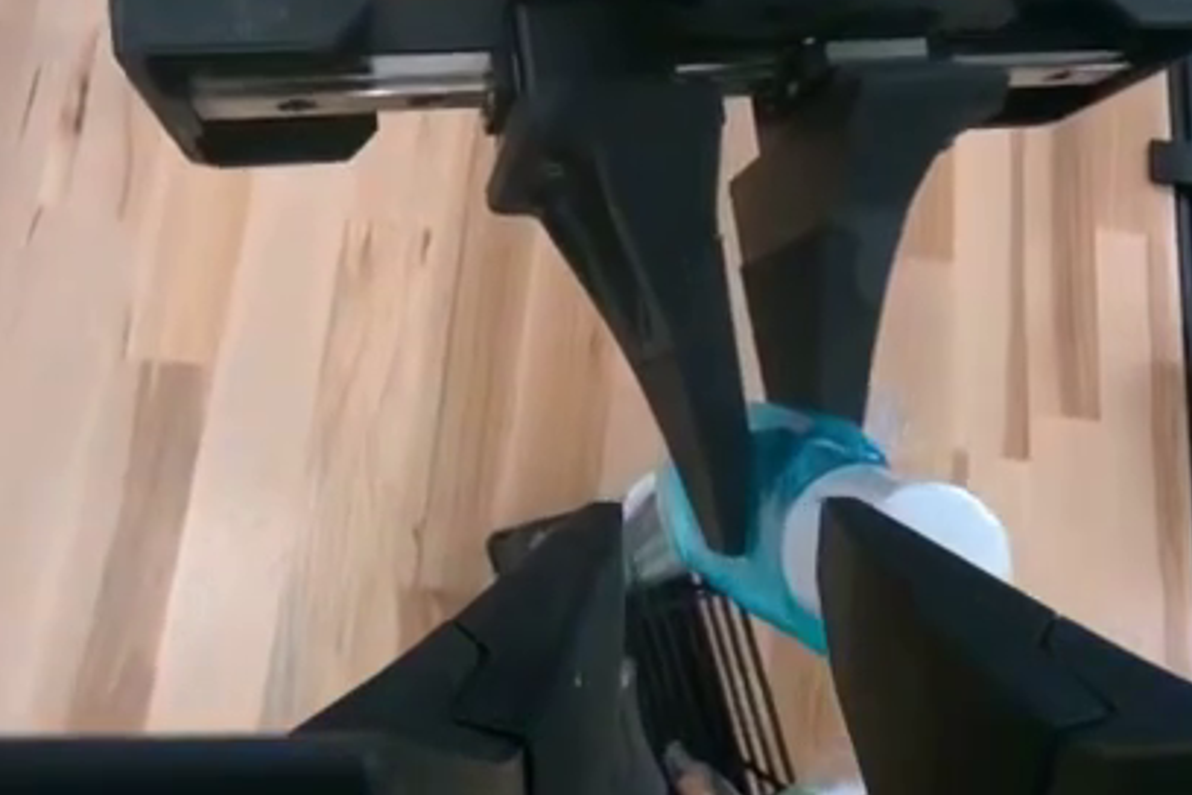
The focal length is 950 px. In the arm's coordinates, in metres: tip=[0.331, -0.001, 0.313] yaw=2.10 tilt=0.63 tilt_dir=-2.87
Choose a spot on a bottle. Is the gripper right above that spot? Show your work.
Bottle: pixel (819, 457)
Going straight down, the gripper lands at: (539, 591)
Gap right in the picture ≈ 0.020 m
Gap up in the picture ≈ 0.013 m
Picture right, in the arm's axes = (cos(yaw), sin(yaw)) = (cos(2.10), sin(2.10)) = (-0.505, 0.863)
Picture up, in the arm's axes = (-sin(yaw), cos(yaw)) = (-0.863, -0.505)
Move = gap right × picture right + gap up × picture up = 0.020 × (-0.505, 0.863) + 0.013 × (-0.863, -0.505) = (-0.021, 0.011) m
New position = tip + move = (0.331, -0.001) + (-0.021, 0.011) = (0.310, 0.010) m
Distance to move = √((-0.021)² + 0.011²) = 0.024 m
Lined up (within 0.02 m)? 0.024 ≥ 0.02, so no
